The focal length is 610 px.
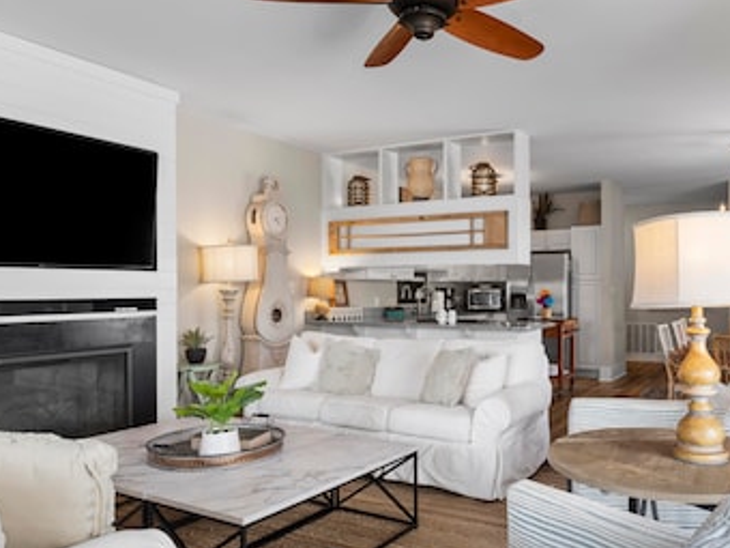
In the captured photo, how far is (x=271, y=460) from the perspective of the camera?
8.69 ft

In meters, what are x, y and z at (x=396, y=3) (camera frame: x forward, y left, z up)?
(2.28, -0.13, 0.99)

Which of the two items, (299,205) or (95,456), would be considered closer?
(95,456)

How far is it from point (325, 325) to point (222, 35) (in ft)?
9.92

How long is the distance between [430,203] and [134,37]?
108 inches

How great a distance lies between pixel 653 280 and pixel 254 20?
2.55 meters

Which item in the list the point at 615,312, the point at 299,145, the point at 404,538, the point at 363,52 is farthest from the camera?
the point at 615,312

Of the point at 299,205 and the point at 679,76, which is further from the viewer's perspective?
the point at 299,205

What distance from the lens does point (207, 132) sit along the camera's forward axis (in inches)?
211

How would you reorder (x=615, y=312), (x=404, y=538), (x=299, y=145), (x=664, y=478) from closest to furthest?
1. (x=664, y=478)
2. (x=404, y=538)
3. (x=299, y=145)
4. (x=615, y=312)

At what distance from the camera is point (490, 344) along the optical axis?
3.82 m

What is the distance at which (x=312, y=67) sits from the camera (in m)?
4.01

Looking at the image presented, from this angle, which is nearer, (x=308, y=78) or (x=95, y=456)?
(x=95, y=456)

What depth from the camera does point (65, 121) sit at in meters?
4.15

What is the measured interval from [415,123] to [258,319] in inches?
82.2

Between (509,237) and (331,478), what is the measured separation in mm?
3308

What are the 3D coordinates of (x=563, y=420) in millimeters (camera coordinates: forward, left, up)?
(5039, -1718, -1257)

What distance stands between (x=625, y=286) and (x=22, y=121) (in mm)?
7443

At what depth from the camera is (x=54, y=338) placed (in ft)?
13.3

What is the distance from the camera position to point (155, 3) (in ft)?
10.8

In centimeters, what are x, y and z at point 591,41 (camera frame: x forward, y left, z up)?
(332, -129, 131)

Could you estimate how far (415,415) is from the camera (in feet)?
11.4

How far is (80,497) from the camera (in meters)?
1.58
